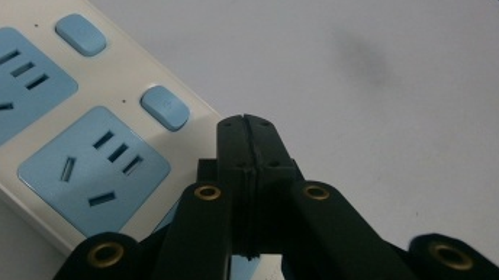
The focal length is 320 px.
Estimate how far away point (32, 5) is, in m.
0.116
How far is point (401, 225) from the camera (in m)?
0.179
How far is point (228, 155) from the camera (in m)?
0.083
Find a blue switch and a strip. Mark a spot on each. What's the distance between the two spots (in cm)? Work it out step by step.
Blue switch: at (164, 106), depth ≈ 11.6 cm
Strip: at (51, 115), depth ≈ 10.0 cm
Difference across the image ≈ 3.4 cm
Depth difference = 11.6 − 10.0 = 1.6 cm
Total distance = √(difference across the image² + depth difference²) = √(3.4² + 1.6²) = 3.8 cm
